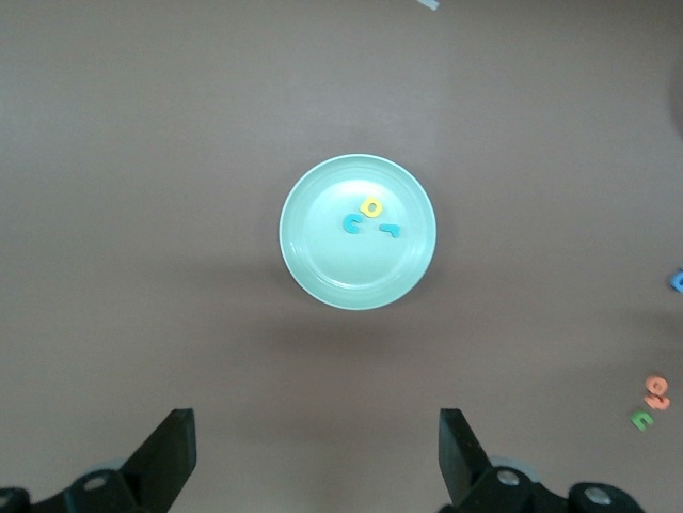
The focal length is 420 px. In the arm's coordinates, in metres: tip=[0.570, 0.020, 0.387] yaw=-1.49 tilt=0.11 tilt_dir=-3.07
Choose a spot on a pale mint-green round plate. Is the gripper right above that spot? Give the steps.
Pale mint-green round plate: pixel (356, 259)
Where the gripper would land: (337, 249)
Gap right in the image: about 0.026 m
Gap up in the image: about -0.013 m
Image right, in the arm's axes = (cos(yaw), sin(yaw)) = (cos(-1.49), sin(-1.49)) = (0.081, -0.997)
Image up, in the arm's axes = (-sin(yaw), cos(yaw)) = (0.997, 0.081)
Move = gap right * image right + gap up * image up = 0.026 * (0.081, -0.997) + (-0.013) * (0.997, 0.081) = (-0.011, -0.027) m
Target = tip + move = (0.570, 0.020) + (-0.011, -0.027) = (0.559, -0.007) m
Length of the move = sqrt((-0.011)^2 + (-0.027)^2) = 0.029 m
Lined up (within 0.02 m)? 0.029 >= 0.02, so no
